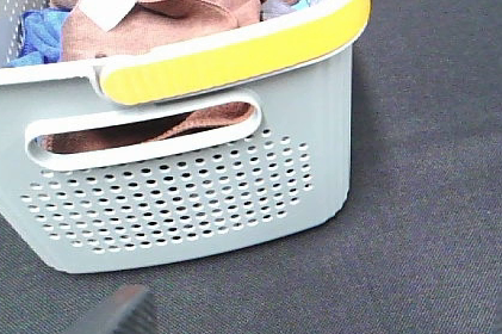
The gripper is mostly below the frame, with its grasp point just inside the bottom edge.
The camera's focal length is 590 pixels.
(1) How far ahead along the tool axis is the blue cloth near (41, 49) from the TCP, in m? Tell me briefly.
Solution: It's 0.382 metres.
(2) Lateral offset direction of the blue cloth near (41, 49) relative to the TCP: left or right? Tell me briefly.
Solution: Going by the photo, left.
